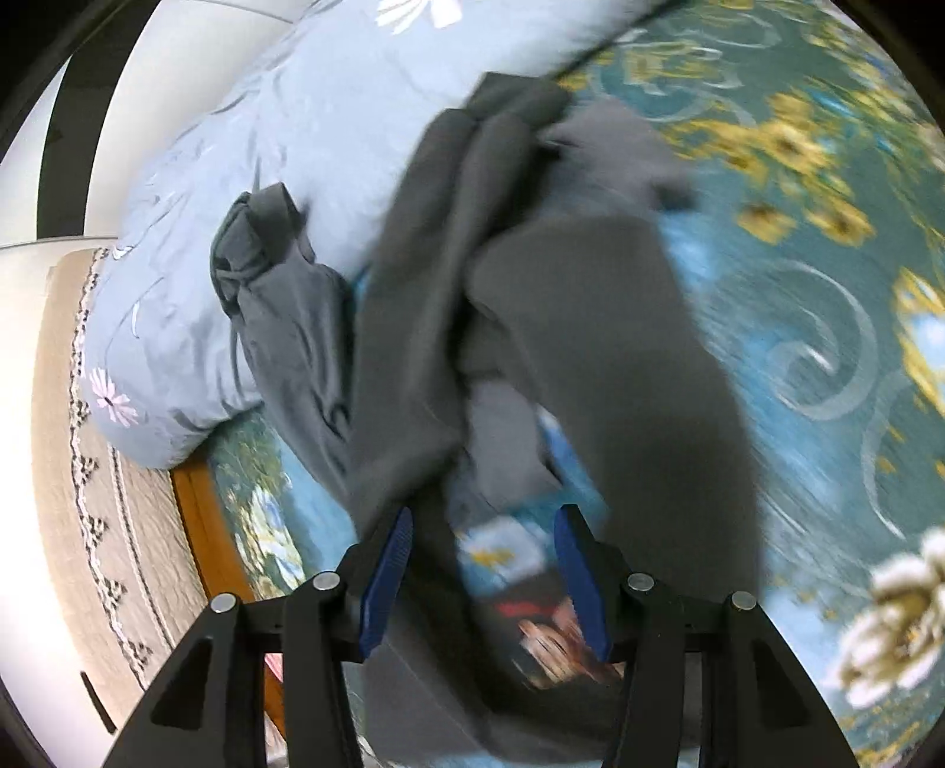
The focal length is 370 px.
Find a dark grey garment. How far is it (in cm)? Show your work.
Position in the image: (507, 441)
Edges: (484, 379), (522, 501)
Span in the image = √((522 − 484)² + (501 − 379)²) = 128 px
True span ≈ 8.7 cm
Distance from the camera = focal length × true span ÷ span in the image = 370 × 8.7 ÷ 128 = 25.1 cm
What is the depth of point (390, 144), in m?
0.249
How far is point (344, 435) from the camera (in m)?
0.331
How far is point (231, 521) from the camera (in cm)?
74.4
